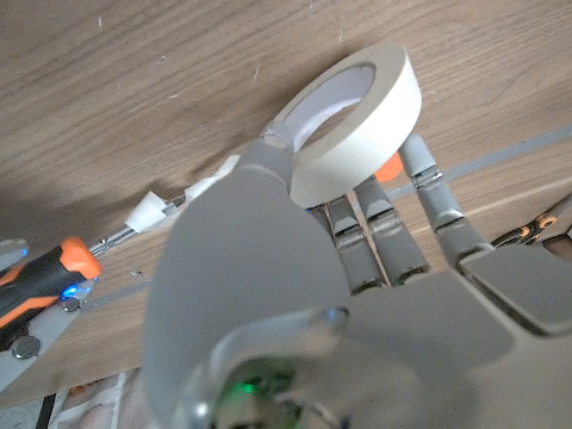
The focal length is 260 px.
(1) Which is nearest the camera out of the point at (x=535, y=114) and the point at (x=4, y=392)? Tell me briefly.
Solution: I'd say the point at (x=535, y=114).
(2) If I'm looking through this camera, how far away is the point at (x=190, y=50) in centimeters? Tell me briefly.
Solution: Somewhere near 19.6 cm.
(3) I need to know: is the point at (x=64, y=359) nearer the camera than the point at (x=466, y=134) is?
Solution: No
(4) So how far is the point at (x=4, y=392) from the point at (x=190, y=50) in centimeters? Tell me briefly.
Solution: approx 81.3 cm
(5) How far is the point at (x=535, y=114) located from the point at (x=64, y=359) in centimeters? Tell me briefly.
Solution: Close to 81.8 cm.
